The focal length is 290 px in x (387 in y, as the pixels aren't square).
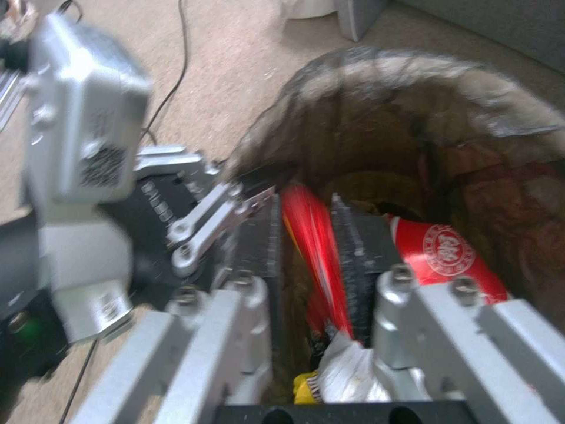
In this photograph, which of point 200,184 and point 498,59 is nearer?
point 200,184

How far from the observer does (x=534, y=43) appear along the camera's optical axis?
0.526m

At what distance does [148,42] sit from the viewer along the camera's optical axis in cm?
105.5

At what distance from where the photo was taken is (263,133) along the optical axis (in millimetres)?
191

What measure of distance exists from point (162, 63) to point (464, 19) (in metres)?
0.886

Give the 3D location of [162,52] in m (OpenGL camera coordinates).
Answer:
(-0.426, 0.421, -1.001)

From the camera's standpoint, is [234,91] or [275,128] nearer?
[275,128]

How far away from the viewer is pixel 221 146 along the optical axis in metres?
0.726

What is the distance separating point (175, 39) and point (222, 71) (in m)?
0.289

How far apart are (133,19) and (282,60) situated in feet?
2.585

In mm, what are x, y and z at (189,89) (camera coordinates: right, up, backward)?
(-285, 277, -866)

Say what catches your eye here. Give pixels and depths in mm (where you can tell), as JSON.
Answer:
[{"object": "red-and-white wrapper", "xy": [450, 252], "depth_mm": 239}, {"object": "trash bin", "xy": [412, 100]}]

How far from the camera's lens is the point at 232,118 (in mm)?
754

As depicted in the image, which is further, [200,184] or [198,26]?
[198,26]

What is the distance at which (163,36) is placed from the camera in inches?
40.86

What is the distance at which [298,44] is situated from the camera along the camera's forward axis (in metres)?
0.781

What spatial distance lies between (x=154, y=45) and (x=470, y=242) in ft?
3.679

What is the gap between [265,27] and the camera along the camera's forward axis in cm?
85.9
